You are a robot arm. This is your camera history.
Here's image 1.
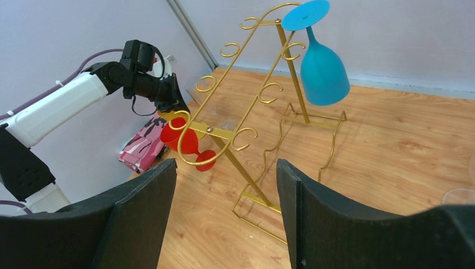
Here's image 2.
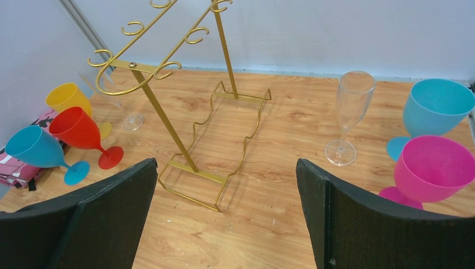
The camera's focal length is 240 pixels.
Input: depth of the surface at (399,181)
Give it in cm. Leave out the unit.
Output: 35.6
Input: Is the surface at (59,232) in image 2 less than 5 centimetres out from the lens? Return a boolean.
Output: false
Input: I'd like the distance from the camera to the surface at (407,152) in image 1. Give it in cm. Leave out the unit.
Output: 51.0
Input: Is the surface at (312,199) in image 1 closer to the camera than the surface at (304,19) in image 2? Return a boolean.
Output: true
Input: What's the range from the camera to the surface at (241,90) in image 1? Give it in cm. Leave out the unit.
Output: 86.6
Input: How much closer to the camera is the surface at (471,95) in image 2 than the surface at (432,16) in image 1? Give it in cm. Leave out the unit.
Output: 9.4
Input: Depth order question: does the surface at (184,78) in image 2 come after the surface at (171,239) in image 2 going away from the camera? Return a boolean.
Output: true
